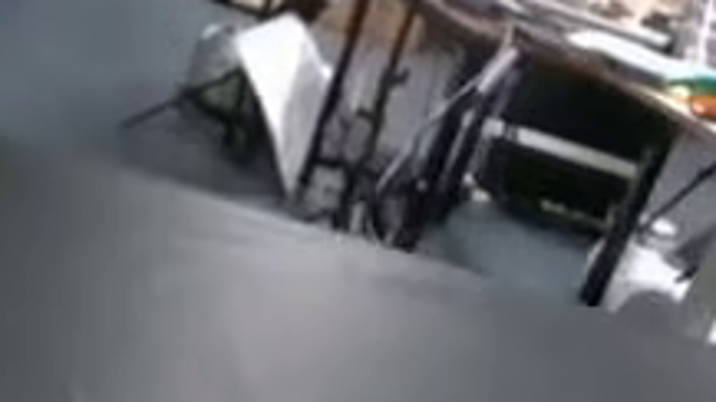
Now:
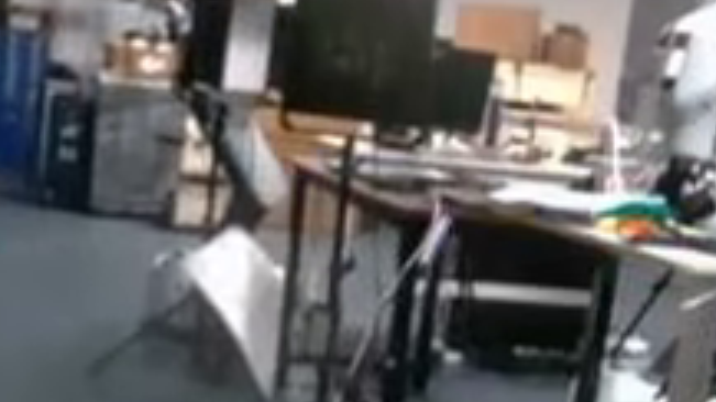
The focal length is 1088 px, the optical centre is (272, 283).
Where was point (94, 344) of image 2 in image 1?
[126, 102]
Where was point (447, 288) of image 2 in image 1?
[491, 126]
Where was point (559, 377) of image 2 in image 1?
[581, 239]
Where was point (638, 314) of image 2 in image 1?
[675, 198]
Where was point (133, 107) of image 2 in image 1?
out of view
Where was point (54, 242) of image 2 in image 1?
out of view
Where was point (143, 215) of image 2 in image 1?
out of view
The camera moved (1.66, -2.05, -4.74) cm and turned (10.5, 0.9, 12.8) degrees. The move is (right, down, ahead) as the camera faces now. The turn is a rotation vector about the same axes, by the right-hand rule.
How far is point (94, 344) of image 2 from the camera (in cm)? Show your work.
Same point in image 1: (126, 102)
Lens distortion: small
With the camera's turn undone = (126, 102) rotated by (-10.5, -0.9, -12.8) degrees = (96, 340)
Shift in y = 340 - 344 = -4 px, too small to triangulate
Estimated depth ≈ 391.7 cm
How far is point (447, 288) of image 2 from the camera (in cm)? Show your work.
Same point in image 1: (491, 126)
Lens distortion: small
With the camera's turn undone = (491, 126) rotated by (-10.5, -0.9, -12.8) degrees = (453, 283)
Shift in x = 453 - 447 = 6 px, too small to triangulate
Estimated depth ≈ 439.2 cm
